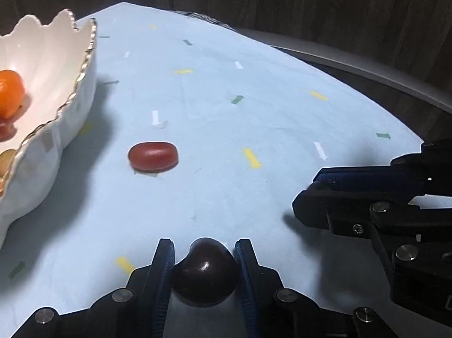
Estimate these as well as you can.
(1) If the robot shifts sideways to the camera's right, does it go away from or toward the white scalloped bowl @ (53, 155)?
Solution: away from
(2) If the goal is to get the red oval fruit @ (152, 156) farther from the photo's vertical midline, should I tap its right or left side?
Solution: right
(3) In a camera coordinate system whose z axis points into the scene, would the red oval fruit @ (152, 156) sit at a higher z than the dark purple plum?
Solution: yes
(4) Suppose the dark purple plum were placed in the red oval fruit @ (152, 156)'s spot. Would it appear smaller in the camera image than it does now?
Solution: yes
